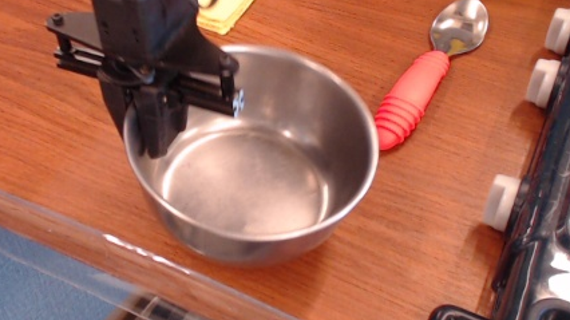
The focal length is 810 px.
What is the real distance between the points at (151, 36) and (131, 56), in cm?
1.7
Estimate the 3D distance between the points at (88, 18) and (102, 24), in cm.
3.2
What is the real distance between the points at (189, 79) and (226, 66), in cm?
3.0
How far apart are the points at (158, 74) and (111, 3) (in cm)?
4.8
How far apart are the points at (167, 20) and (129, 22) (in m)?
0.020
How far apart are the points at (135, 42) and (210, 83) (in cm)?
4.0
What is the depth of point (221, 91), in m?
0.374
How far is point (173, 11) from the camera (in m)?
0.371
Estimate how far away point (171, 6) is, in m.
0.369
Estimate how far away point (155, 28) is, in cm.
36.1
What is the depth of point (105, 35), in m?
0.372
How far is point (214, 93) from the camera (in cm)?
37.4
